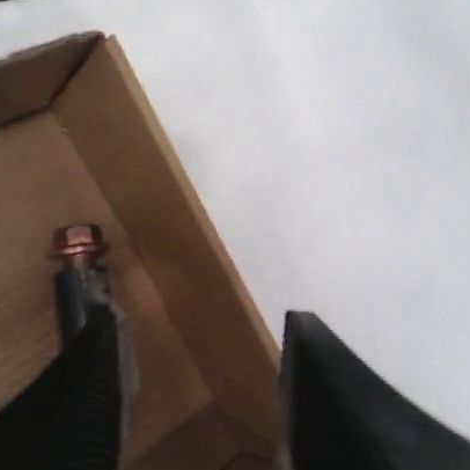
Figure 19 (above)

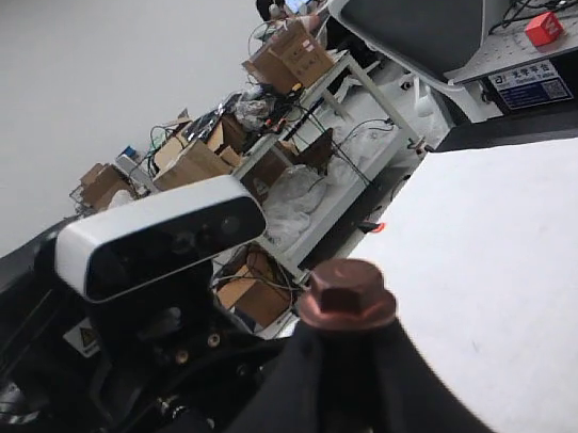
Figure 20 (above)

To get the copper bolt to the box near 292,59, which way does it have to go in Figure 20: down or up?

Up

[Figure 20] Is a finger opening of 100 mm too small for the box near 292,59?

Yes

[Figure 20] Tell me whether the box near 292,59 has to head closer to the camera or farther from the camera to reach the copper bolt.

Closer

